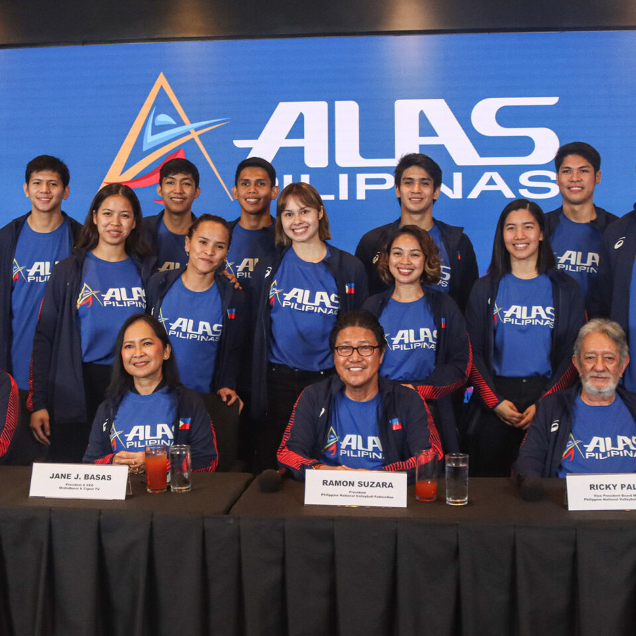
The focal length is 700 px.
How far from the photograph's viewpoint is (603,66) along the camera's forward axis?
4062 millimetres

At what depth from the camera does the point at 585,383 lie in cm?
232

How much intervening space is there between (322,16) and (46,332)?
245 cm

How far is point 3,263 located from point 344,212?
1.96 meters

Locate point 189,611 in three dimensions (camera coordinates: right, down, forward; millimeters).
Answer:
(-319, 727, 1735)

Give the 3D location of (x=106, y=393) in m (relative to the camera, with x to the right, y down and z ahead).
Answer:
(-0.74, 0.26, 2.44)

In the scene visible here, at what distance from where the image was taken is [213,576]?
1.74 meters

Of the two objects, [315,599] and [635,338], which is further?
[635,338]

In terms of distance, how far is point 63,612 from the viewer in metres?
1.79

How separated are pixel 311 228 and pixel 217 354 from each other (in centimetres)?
67

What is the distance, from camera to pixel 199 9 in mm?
4152

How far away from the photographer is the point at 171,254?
349 centimetres

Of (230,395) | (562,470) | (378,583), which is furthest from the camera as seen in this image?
(230,395)

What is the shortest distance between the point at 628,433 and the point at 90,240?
2285mm

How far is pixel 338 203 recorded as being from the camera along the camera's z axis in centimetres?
430

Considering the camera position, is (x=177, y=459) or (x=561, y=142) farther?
(x=561, y=142)

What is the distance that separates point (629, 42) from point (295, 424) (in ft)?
10.4

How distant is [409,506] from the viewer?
5.97 feet

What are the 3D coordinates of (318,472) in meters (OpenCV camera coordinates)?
(0.00, 0.41, 1.85)

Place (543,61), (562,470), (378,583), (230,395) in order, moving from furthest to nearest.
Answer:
(543,61), (230,395), (562,470), (378,583)

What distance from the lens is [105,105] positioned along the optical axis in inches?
172

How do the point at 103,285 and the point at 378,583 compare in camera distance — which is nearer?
the point at 378,583

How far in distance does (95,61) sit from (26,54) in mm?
441
